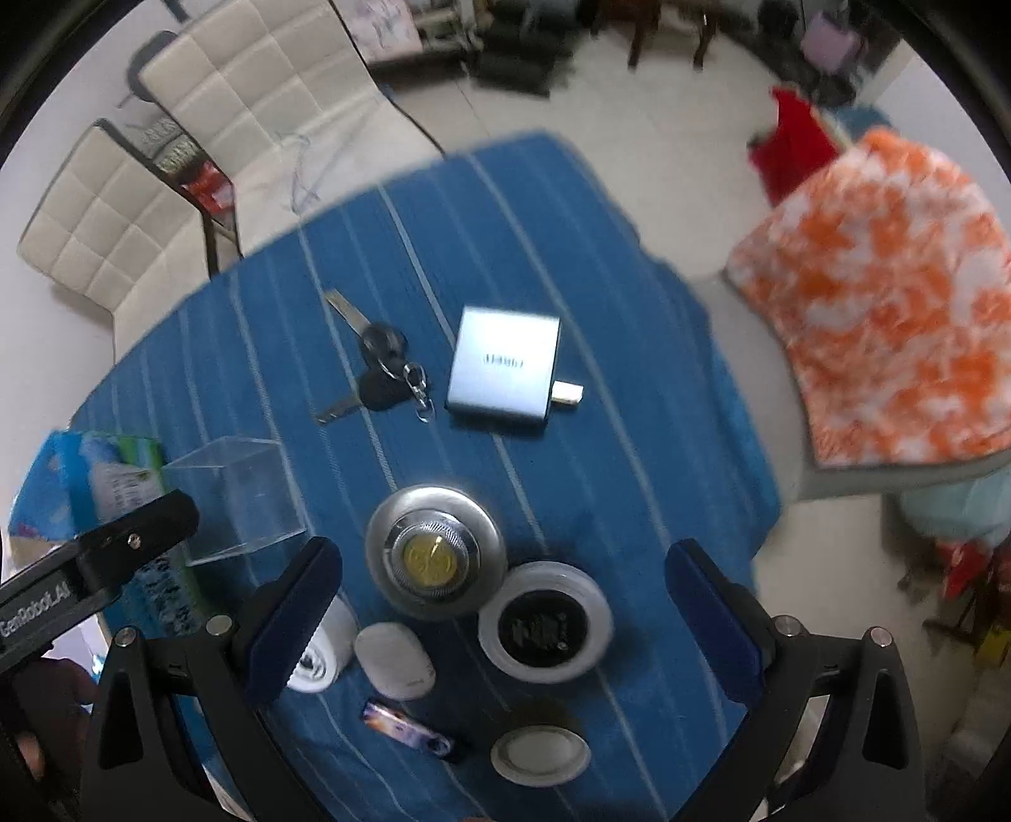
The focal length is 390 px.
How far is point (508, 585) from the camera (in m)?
0.194
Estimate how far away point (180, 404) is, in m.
0.237
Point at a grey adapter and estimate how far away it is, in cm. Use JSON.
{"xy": [503, 367], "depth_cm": 19.6}
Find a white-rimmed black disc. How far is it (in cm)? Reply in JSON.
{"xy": [545, 623], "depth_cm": 18.9}
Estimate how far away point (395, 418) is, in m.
0.226
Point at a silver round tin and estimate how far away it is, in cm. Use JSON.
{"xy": [436, 557], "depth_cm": 16.8}
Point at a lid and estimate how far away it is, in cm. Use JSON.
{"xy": [541, 756], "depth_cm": 18.7}
